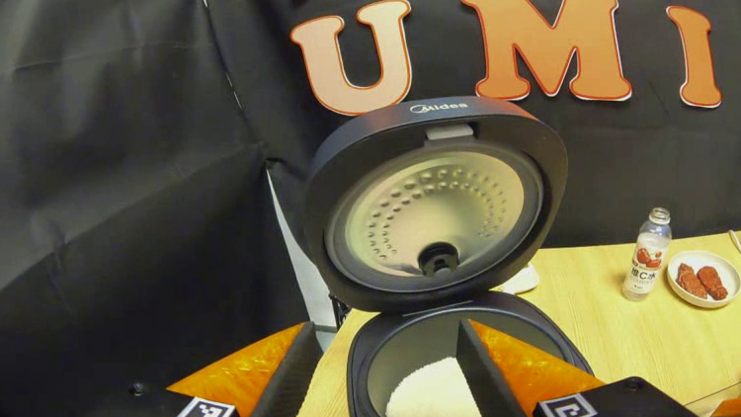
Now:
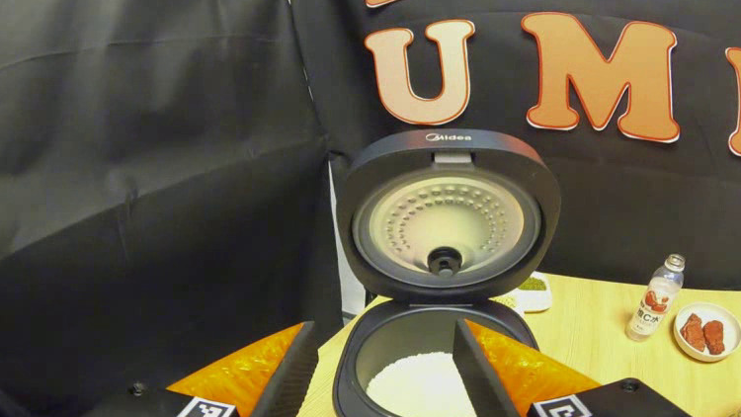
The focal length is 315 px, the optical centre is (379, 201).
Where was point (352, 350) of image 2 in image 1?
[358, 380]
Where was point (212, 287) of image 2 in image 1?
[173, 326]
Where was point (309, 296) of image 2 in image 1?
[275, 316]
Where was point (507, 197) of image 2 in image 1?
[507, 171]
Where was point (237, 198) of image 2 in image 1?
[176, 223]
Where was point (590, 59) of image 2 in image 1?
[534, 27]
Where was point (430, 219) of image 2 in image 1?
[418, 214]
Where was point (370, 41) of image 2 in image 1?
[297, 33]
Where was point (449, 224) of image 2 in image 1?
[440, 216]
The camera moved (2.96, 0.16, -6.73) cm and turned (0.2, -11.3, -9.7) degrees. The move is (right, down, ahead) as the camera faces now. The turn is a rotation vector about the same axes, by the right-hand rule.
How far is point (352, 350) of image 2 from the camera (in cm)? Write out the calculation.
In image 1: (358, 380)
Lens distortion: too large to triangulate
Estimated depth: about 32.4 cm
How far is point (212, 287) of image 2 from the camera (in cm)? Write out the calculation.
In image 1: (173, 326)
Lens distortion: too large to triangulate
Estimated depth: about 70.8 cm
